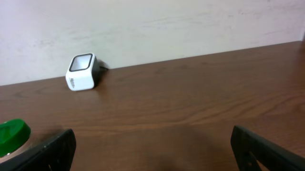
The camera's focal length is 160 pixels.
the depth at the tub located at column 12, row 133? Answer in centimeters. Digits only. 24.8
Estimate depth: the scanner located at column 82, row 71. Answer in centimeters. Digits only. 48.1
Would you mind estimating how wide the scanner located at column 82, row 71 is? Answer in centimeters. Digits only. 11.6
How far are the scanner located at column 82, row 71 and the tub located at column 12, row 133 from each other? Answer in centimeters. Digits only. 26.3
